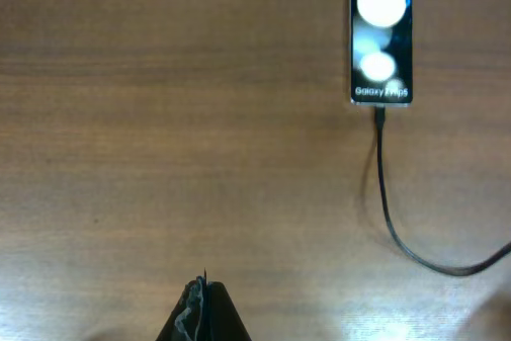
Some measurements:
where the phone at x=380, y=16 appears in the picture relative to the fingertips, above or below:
above
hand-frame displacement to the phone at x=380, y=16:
195 mm right, 79 mm up, 352 mm forward
